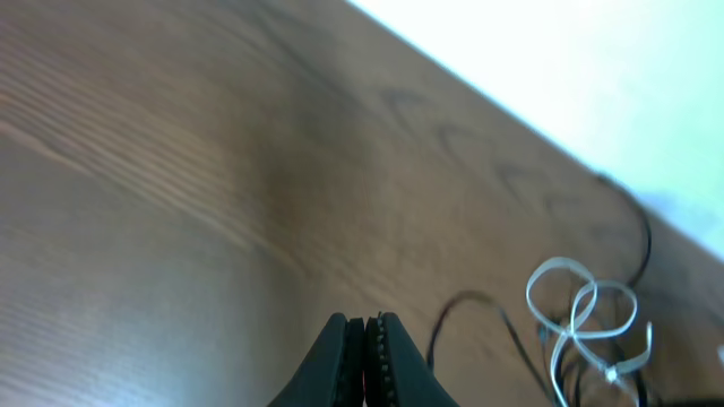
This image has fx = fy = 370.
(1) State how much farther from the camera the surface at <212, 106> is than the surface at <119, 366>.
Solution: 79 millimeters more distance.
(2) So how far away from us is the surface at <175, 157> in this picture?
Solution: About 367 millimeters from the camera.
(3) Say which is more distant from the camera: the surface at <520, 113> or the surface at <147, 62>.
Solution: The surface at <520, 113>, I'd say.
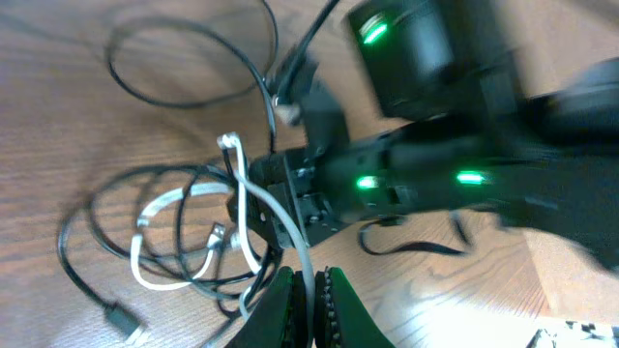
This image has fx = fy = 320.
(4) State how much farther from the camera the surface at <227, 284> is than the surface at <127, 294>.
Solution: 55 millimeters more distance.
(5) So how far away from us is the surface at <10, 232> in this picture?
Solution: About 259 millimeters from the camera.
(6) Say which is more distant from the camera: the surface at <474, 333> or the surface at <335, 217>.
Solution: The surface at <474, 333>, I'd say.
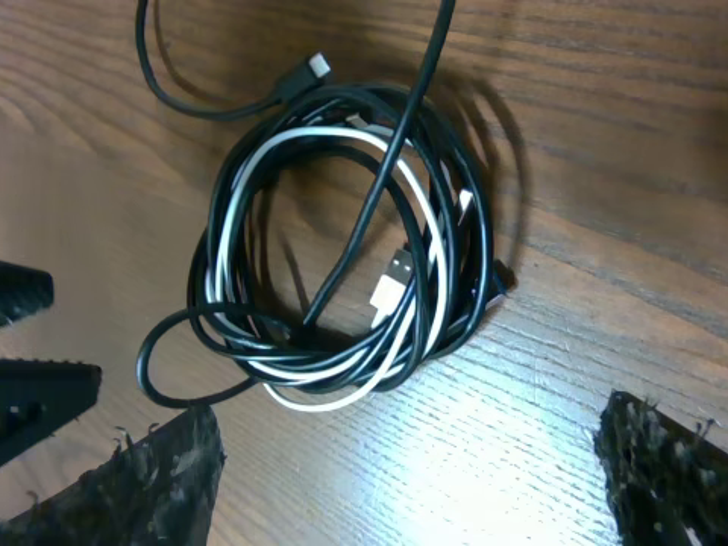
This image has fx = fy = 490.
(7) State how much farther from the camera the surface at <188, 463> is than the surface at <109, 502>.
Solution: 20 millimeters more distance.
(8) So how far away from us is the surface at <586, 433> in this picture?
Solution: About 165 millimeters from the camera.
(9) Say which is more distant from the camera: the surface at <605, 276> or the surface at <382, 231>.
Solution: The surface at <382, 231>, I'd say.
